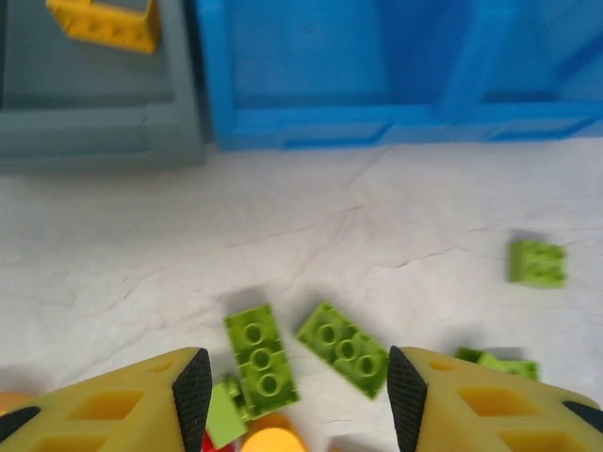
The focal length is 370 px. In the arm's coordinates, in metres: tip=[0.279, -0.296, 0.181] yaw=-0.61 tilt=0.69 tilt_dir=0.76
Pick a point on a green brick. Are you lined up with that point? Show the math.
Green brick: at (267, 377)
Going straight down, the gripper lands at: (261, 334)
Gap right in the picture: about 0.003 m
Gap up in the picture: about -0.026 m
Picture right, in the arm's axes = (cos(yaw), sin(yaw)) = (cos(-0.61), sin(-0.61)) = (0.820, -0.573)
Picture up, in the arm's axes = (-sin(yaw), cos(yaw)) = (0.573, 0.820)
Move = gap right * picture right + gap up * picture up = 0.003 * (0.820, -0.573) + (-0.026) * (0.573, 0.820) = (-0.012, -0.023) m
Target = tip + move = (0.279, -0.296) + (-0.012, -0.023) = (0.267, -0.319) m
Length of the move = sqrt((-0.012)^2 + (-0.023)^2) = 0.026 m
Lined up (within 0.02 m)? 0.026 >= 0.02, so no
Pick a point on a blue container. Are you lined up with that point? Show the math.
Blue container: at (308, 72)
Going straight down, the gripper lands at: (261, 334)
Gap right in the picture: about 0.036 m
Gap up in the picture: about 0.198 m
Picture right, in the arm's axes = (cos(yaw), sin(yaw)) = (cos(-0.61), sin(-0.61)) = (0.820, -0.573)
Picture up, in the arm's axes = (-sin(yaw), cos(yaw)) = (0.573, 0.820)
Move = gap right * picture right + gap up * picture up = 0.036 * (0.820, -0.573) + 0.198 * (0.573, 0.820) = (0.143, 0.142) m
Target = tip + move = (0.279, -0.296) + (0.143, 0.142) = (0.422, -0.154) m
Length of the move = sqrt(0.143^2 + 0.142^2) = 0.202 m
Lined up (within 0.02 m)? 0.202 >= 0.02, so no
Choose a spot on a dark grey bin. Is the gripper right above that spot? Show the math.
Dark grey bin: at (107, 113)
Going straight down, the gripper lands at: (261, 334)
Gap right in the picture: about -0.092 m
Gap up in the picture: about 0.124 m
Picture right, in the arm's axes = (cos(yaw), sin(yaw)) = (cos(-0.61), sin(-0.61)) = (0.820, -0.573)
Picture up, in the arm's axes = (-sin(yaw), cos(yaw)) = (0.573, 0.820)
Move = gap right * picture right + gap up * picture up = -0.092 * (0.820, -0.573) + 0.124 * (0.573, 0.820) = (-0.004, 0.154) m
Target = tip + move = (0.279, -0.296) + (-0.004, 0.154) = (0.275, -0.142) m
Length of the move = sqrt((-0.004)^2 + 0.154^2) = 0.154 m
Lined up (within 0.02 m)? 0.154 >= 0.02, so no
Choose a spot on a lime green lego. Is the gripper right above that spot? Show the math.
Lime green lego: at (330, 334)
Going straight down, the gripper lands at: (261, 334)
Gap right in the picture: about 0.044 m
Gap up in the picture: about -0.001 m
Picture right, in the arm's axes = (cos(yaw), sin(yaw)) = (cos(-0.61), sin(-0.61)) = (0.820, -0.573)
Picture up, in the arm's axes = (-sin(yaw), cos(yaw)) = (0.573, 0.820)
Move = gap right * picture right + gap up * picture up = 0.044 * (0.820, -0.573) + (-0.001) * (0.573, 0.820) = (0.036, -0.026) m
Target = tip + move = (0.279, -0.296) + (0.036, -0.026) = (0.315, -0.322) m
Length of the move = sqrt(0.036^2 + (-0.026)^2) = 0.044 m
Lined up (within 0.02 m)? 0.044 >= 0.02, so no
